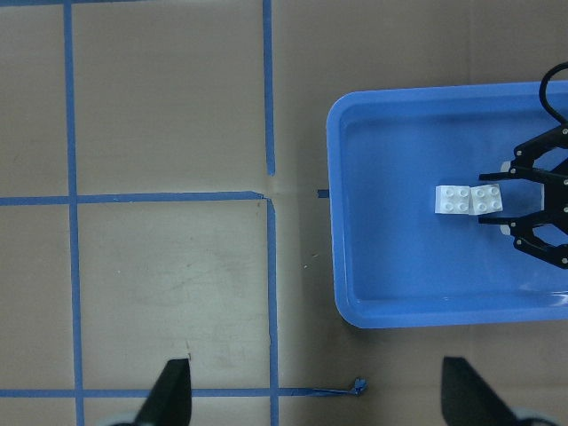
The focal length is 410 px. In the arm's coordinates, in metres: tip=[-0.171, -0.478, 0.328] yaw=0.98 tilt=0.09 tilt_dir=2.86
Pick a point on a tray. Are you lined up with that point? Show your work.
Tray: at (413, 266)
Spot straight below the gripper: (304, 255)
Offset right in the picture ≈ 0.129 m
Offset up in the picture ≈ -0.015 m
Picture right, in the arm's axes = (cos(yaw), sin(yaw)) = (cos(0.98), sin(0.98)) = (0.557, 0.830)
Picture up, in the arm's axes = (-sin(yaw), cos(yaw)) = (-0.830, 0.557)
Move = offset right × picture right + offset up × picture up = 0.129 × (0.557, 0.830) + (-0.015) × (-0.830, 0.557) = (0.084, 0.099) m
Goal = tip + move = (-0.171, -0.478) + (0.084, 0.099) = (-0.087, -0.379) m
Length of the move = √(0.084² + 0.099²) = 0.130 m
Lined up (within 0.02 m)? 0.130 ≥ 0.02, so no
